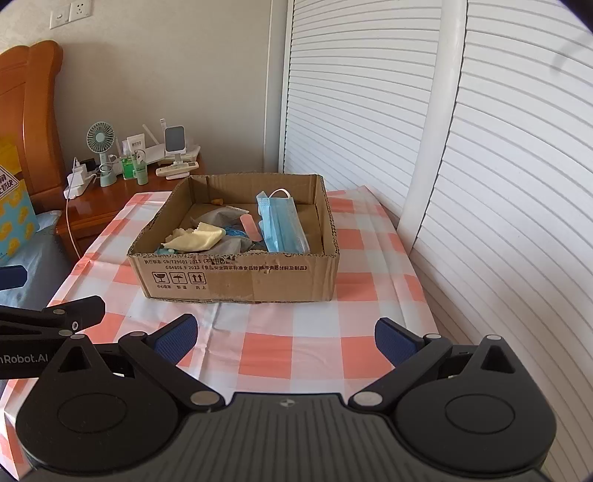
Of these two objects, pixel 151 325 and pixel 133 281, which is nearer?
pixel 151 325

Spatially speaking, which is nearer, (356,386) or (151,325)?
(356,386)

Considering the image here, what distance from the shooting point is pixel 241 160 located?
1117 millimetres

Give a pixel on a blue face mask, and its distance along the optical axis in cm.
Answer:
(280,223), 37.1 cm

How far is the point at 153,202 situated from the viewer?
0.544 m

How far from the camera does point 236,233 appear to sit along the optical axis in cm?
42.4

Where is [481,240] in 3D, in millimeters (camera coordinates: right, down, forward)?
(284, -21, 336)

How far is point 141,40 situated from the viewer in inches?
25.27

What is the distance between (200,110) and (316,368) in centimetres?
99.3

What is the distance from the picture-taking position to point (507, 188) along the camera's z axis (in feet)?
0.904

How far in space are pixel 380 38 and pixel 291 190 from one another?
40.1 cm

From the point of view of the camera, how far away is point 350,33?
51.2cm

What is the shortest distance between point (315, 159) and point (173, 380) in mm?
867

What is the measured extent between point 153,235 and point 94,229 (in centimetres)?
42.0

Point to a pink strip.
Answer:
[247, 224]

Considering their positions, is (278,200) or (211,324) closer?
(211,324)

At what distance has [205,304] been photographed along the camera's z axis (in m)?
0.345

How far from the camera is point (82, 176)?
672 millimetres

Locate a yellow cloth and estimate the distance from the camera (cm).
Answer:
(200, 239), 35.8 cm

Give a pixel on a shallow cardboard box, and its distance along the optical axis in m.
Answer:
(237, 282), 0.321 m

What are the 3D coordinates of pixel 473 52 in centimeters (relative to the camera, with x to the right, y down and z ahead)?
(26.0, -28.6, 24.1)
